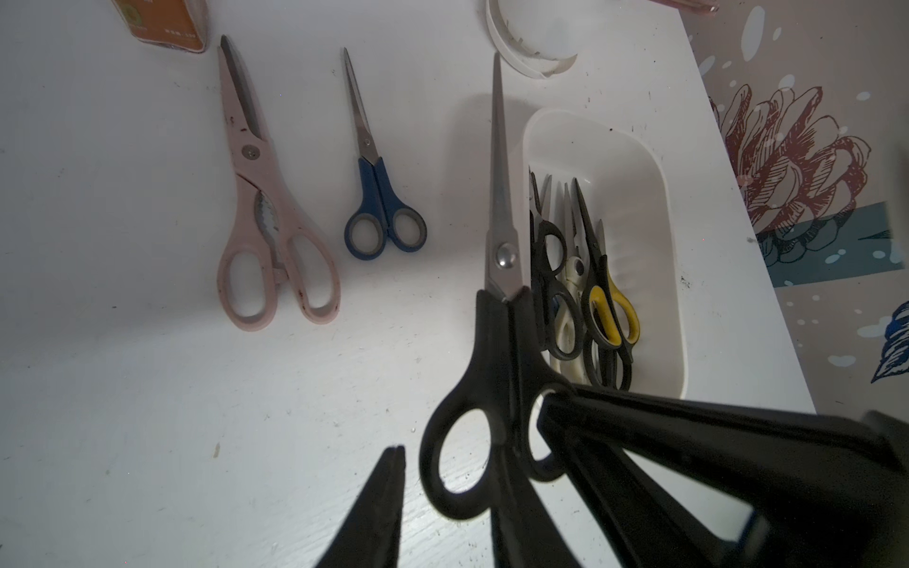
Question: relative position of the blue scissors at (380, 209) wrt fingertips in gripper coords
I need it in inches. Number only. Use signs: + is right and down and forward.
Answer: [-2.2, -0.7, +7.4]

